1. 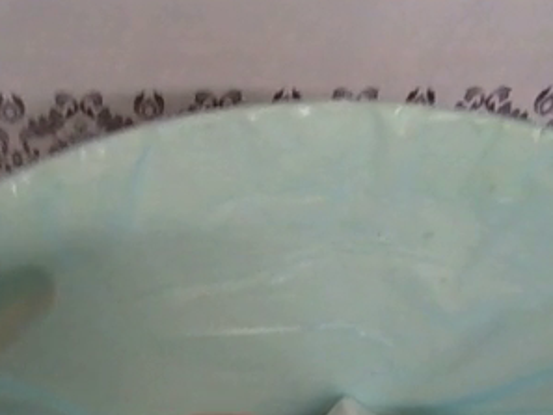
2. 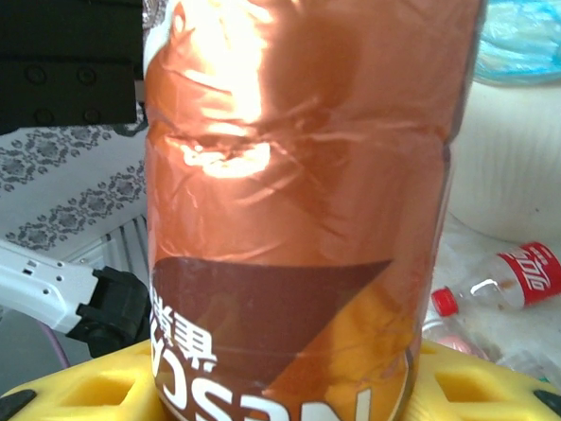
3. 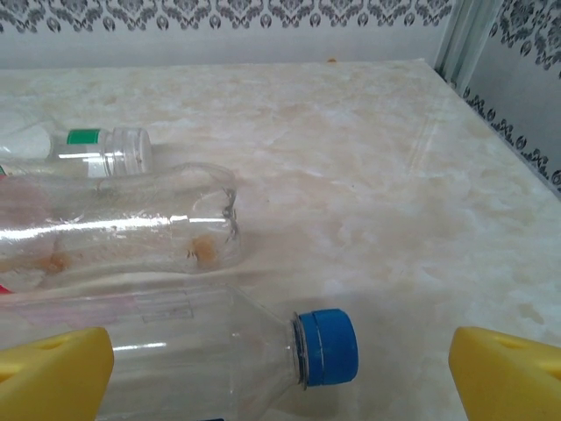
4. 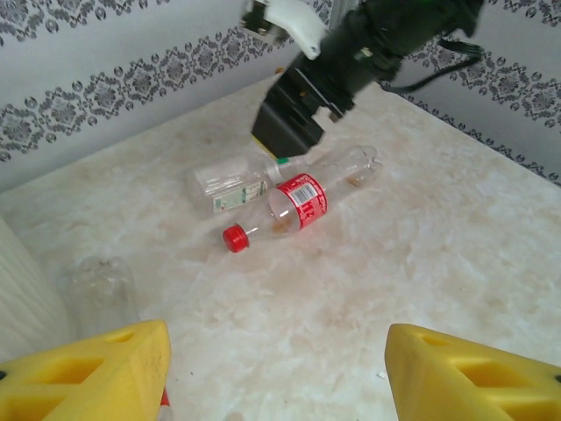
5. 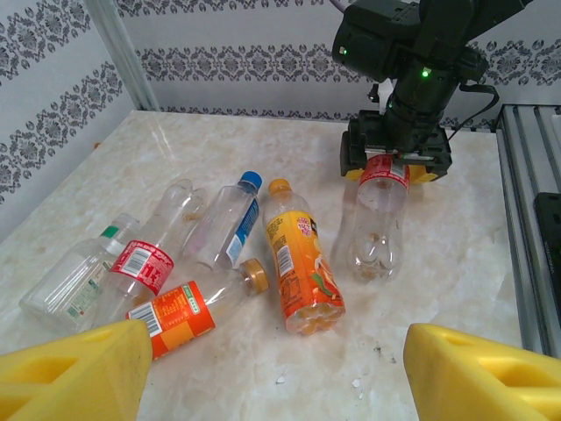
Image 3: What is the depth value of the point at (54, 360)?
Roughly 7.2cm

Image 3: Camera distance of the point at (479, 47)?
Roughly 42.2cm

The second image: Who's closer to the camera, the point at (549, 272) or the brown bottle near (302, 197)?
The brown bottle near (302, 197)

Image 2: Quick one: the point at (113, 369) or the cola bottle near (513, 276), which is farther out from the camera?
The cola bottle near (513, 276)

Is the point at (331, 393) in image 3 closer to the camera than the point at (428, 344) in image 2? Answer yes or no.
No

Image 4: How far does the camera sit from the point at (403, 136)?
Roughly 59.2cm

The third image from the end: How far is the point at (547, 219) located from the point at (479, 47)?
Roughly 28.1cm

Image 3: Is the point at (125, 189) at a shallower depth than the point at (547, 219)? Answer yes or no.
Yes

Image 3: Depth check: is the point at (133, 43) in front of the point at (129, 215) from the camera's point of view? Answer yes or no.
No

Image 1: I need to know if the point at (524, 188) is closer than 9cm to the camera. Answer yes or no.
No

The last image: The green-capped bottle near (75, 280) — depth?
Roughly 39.3cm

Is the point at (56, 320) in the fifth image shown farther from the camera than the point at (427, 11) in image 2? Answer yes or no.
Yes

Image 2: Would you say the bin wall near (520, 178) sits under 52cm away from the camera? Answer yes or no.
Yes

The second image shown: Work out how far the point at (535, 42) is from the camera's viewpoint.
Roughly 28.4cm

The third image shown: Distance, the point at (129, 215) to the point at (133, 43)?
Roughly 31.0cm

